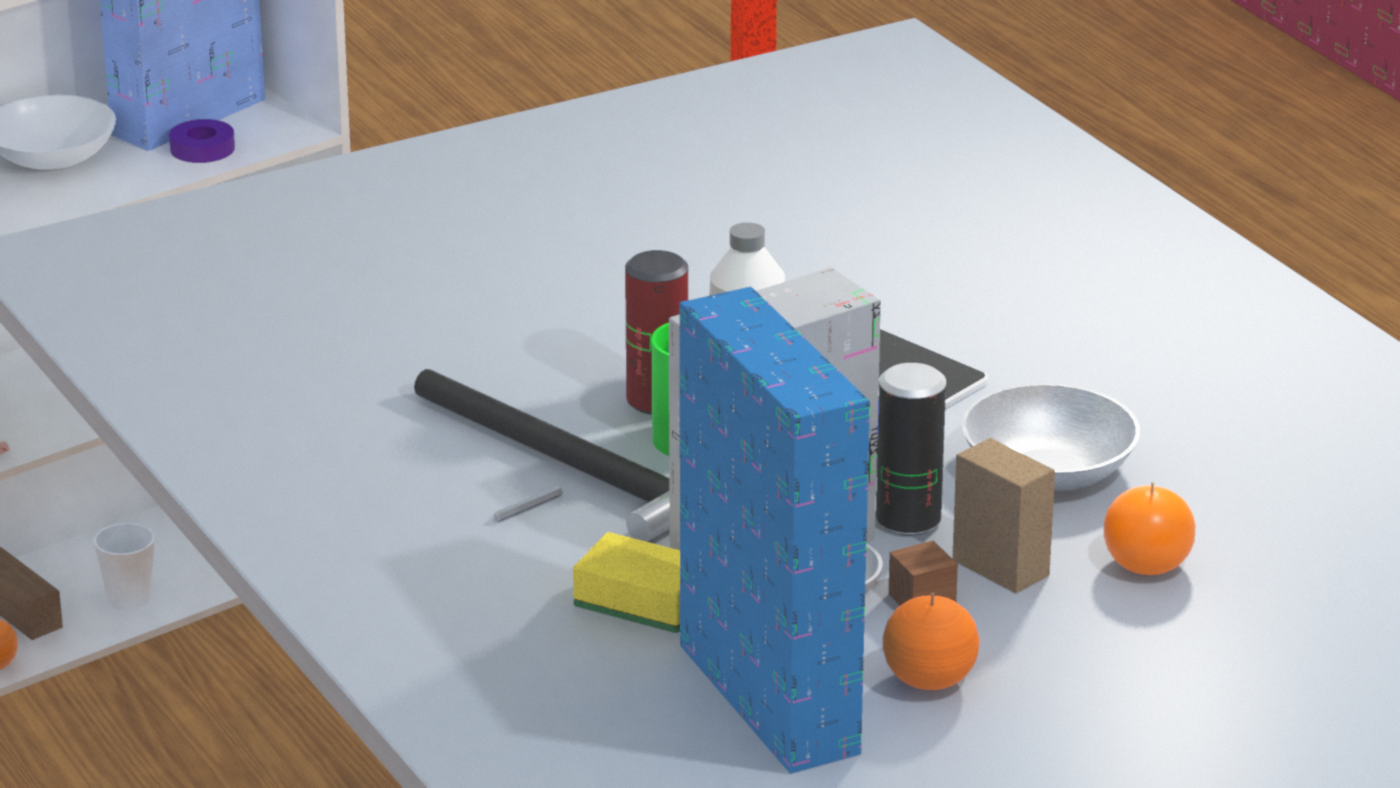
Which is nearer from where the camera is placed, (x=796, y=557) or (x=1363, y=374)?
(x=796, y=557)

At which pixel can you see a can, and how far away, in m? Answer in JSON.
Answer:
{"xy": [648, 313], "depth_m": 3.307}

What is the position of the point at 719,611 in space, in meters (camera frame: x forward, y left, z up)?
(2.957, -0.015, -0.162)

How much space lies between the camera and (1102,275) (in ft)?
11.74

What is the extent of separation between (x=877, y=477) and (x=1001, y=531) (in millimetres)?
131

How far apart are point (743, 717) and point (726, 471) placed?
0.653ft

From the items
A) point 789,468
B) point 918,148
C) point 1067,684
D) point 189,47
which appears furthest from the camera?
point 189,47

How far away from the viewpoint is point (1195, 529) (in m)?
3.12

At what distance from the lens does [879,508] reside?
10.467ft

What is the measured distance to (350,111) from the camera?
5602 millimetres

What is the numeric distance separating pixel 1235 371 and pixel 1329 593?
1.176 ft

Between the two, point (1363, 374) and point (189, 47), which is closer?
point (1363, 374)

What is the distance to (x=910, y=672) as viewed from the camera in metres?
2.97

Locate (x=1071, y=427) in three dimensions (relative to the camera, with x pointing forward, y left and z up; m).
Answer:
(3.312, -0.310, -0.028)

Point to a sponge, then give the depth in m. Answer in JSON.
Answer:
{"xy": [630, 581], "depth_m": 3.061}

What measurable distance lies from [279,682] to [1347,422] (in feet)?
4.73

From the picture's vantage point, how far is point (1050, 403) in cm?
331.9

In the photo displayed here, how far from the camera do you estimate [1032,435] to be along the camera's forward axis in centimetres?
331.2

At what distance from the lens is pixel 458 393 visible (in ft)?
10.97
